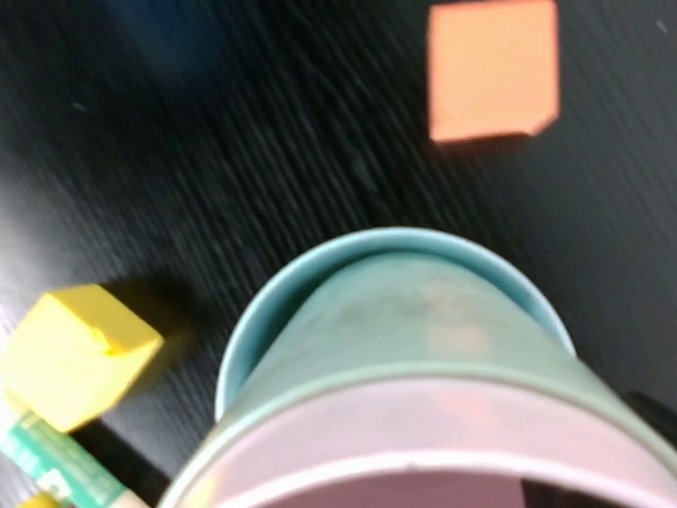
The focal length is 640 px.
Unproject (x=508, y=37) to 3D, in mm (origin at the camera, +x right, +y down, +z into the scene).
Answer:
(55, -69, 198)

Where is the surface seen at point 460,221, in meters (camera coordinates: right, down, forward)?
(0.046, -0.014, 0.226)

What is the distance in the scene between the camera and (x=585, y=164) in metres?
0.220

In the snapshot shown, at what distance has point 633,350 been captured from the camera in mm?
224

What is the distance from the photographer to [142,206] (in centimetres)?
23.8

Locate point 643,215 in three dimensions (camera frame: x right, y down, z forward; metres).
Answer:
(0.106, -0.016, 0.219)

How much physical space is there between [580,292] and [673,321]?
0.032 m

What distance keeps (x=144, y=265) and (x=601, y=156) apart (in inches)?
6.59

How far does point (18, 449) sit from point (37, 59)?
0.469 feet

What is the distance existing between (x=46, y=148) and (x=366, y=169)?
0.120 metres

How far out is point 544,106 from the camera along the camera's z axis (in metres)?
0.199

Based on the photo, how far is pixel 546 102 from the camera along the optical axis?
7.81 inches

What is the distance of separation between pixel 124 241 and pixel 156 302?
0.026 meters

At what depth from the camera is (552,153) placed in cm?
22.1

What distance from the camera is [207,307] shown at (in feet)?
0.785

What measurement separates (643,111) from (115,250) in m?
0.193

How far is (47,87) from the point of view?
239 mm

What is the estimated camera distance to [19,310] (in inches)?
9.72
